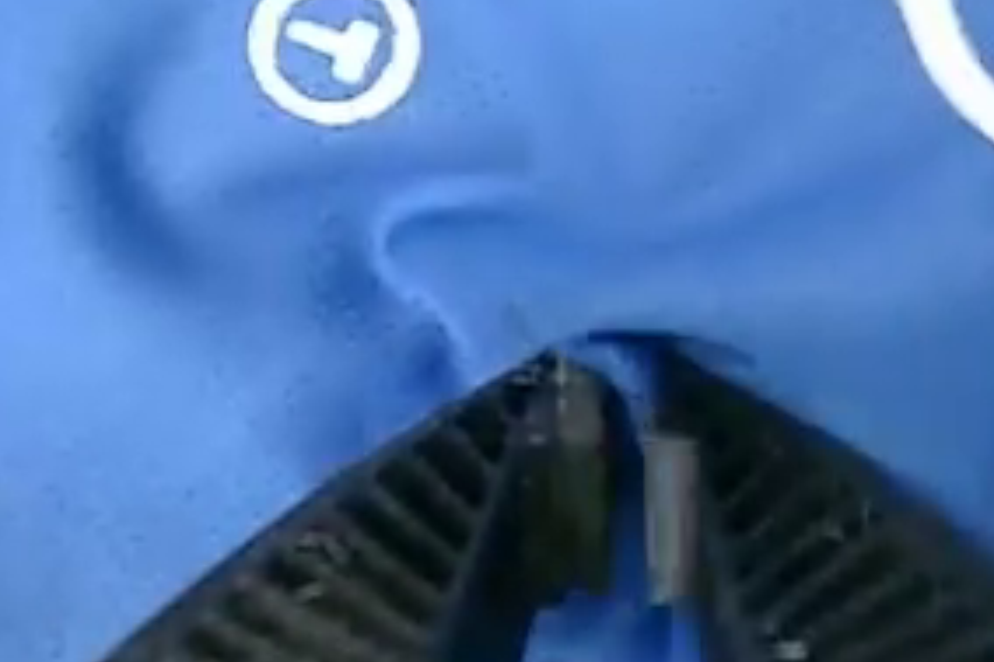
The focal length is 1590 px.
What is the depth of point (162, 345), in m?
0.146
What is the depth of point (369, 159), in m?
0.144
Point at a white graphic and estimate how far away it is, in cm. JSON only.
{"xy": [362, 47], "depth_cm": 14.3}
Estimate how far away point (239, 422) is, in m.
0.146
